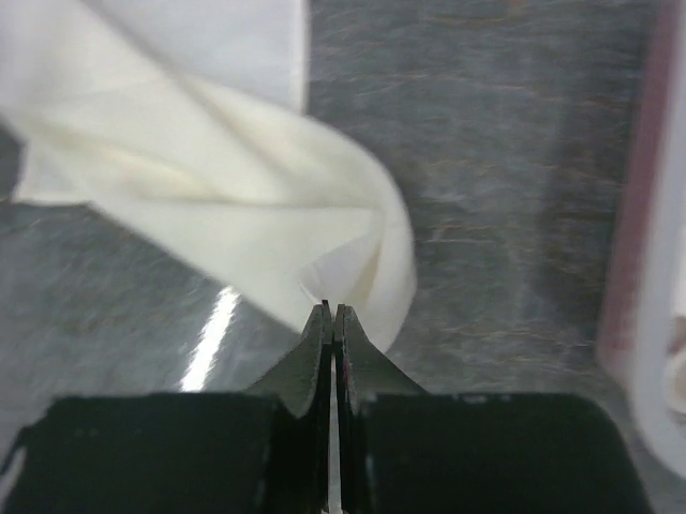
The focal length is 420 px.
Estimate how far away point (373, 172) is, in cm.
27.0
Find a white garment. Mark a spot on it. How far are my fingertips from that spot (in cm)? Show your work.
Where the fingertips would meet: pixel (335, 316), depth ≈ 14.9 cm
White garment: pixel (249, 190), depth ≈ 28.2 cm
Forward = object depth - fingertip depth = 28.2 - 14.9 = 13.3 cm
Right of the fingertips ≈ -6.0 cm
Down from the fingertips ≈ -6.7 cm
Straight-line distance = sqrt(forward^2 + right^2 + down^2) = sqrt(13.3^2 + (-6.0)^2 + (-6.7)^2) = 16.1 cm
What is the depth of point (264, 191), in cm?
28.1
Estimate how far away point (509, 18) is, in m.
0.312
